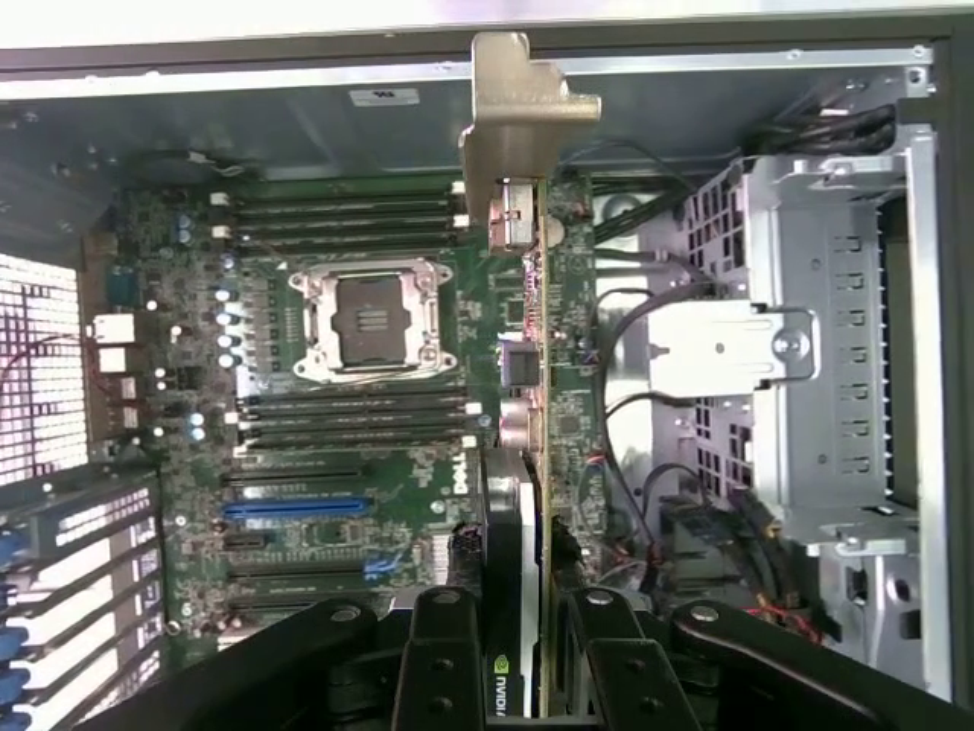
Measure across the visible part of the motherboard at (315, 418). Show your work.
Actual size ≈ 29.8 cm
Endpoints: (115, 429), (592, 403)
Apparent size = sqrt((592 - 115)^2 + (429 - 403)^2) = 478 px
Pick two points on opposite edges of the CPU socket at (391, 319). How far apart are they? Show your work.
Actual size ≈ 8.4 cm
Endpoints: (305, 324), (439, 317)
Apparent size = sqrt((439 - 305)^2 + (324 - 317)^2) = 134 px
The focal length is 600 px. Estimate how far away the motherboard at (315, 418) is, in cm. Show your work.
Distance from the camera = focal length * actual size / apparent size = 600 * 29.8 / 478 = 37.4 cm
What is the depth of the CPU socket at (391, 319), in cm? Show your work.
Distance from the camera = focal length * actual size / apparent size = 600 * 8.4 / 134 = 37.6 cm
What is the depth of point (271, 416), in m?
0.379
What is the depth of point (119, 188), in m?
0.344
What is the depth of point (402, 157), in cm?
35.1
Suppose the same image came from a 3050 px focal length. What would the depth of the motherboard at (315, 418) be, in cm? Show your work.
Distance from the camera = focal length * actual size / apparent size = 3050 * 29.8 / 478 = 190.1 cm
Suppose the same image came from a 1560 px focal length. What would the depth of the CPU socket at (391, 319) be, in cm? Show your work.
Distance from the camera = focal length * actual size / apparent size = 1560 * 8.4 / 134 = 97.8 cm
